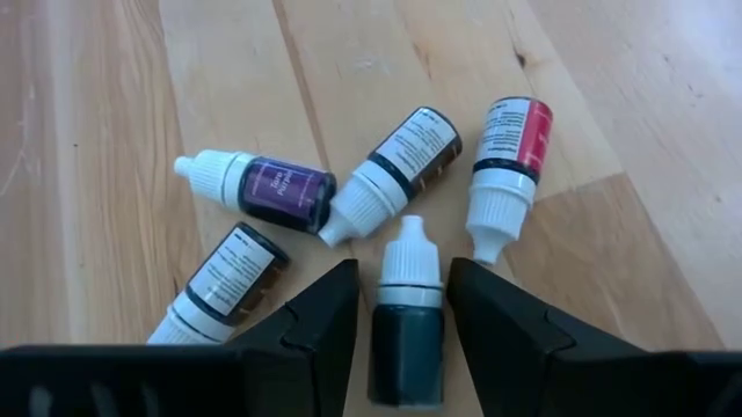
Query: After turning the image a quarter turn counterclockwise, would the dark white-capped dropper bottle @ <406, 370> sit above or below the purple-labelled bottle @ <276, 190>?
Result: Above
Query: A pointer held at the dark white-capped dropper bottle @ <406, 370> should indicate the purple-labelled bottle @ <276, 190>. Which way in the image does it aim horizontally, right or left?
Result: Left
